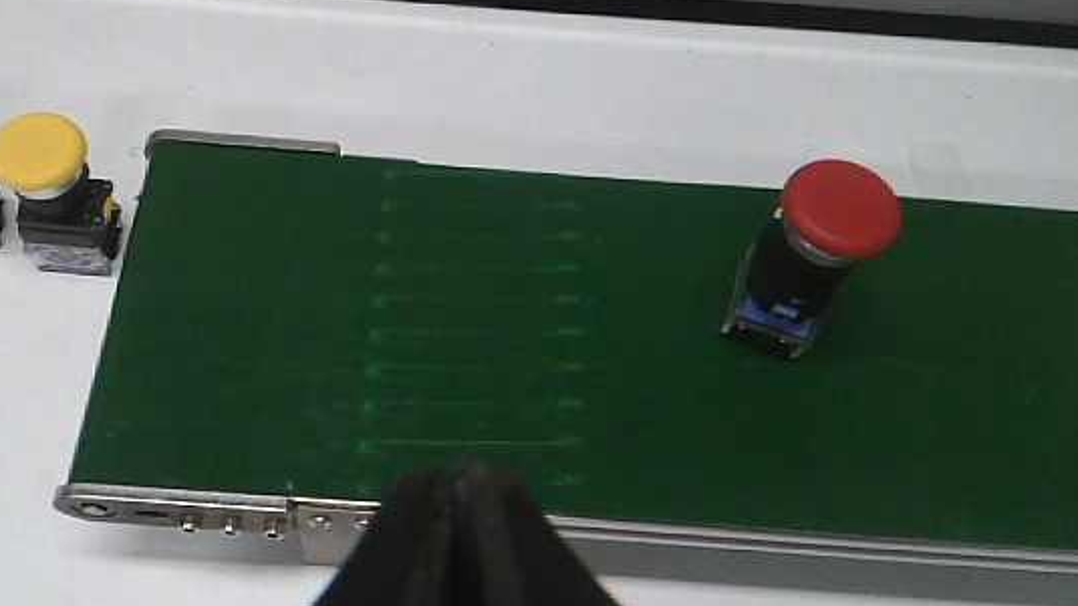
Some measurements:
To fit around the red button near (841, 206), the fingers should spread 1.5 inches.
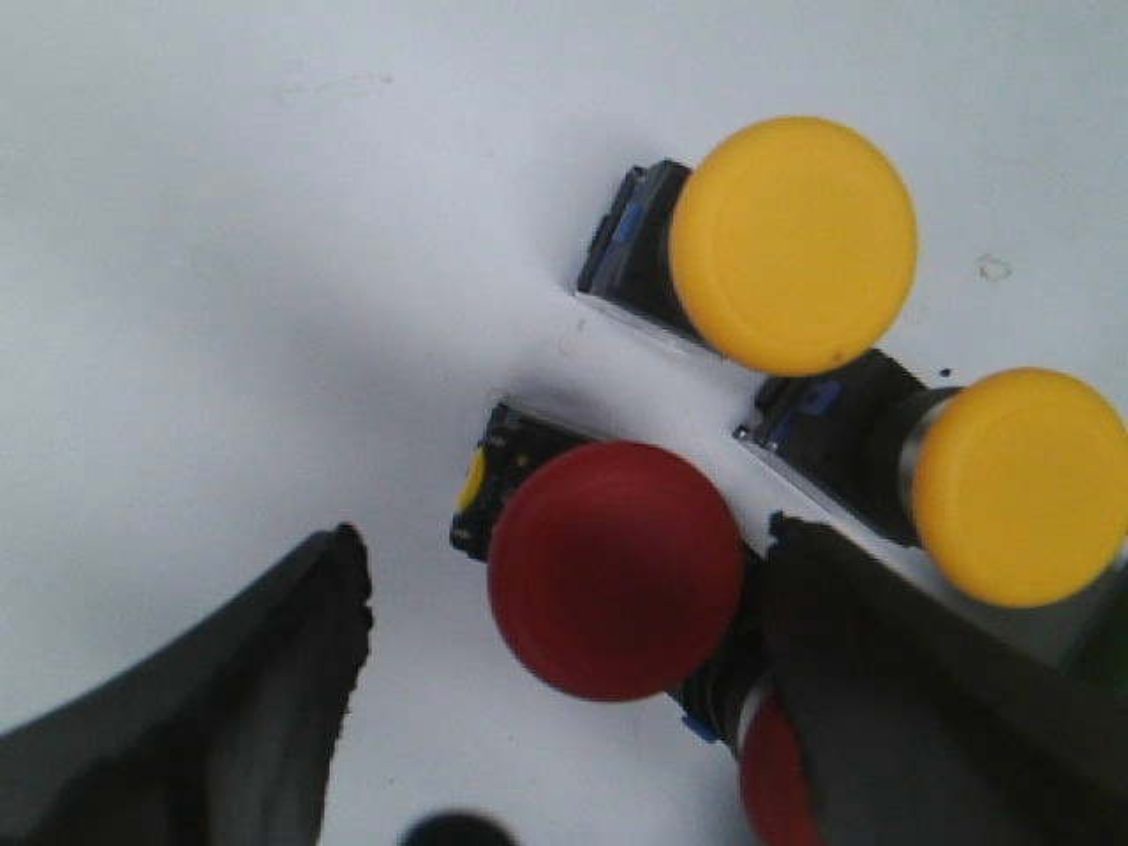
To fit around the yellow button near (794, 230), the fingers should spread 1.5 inches.
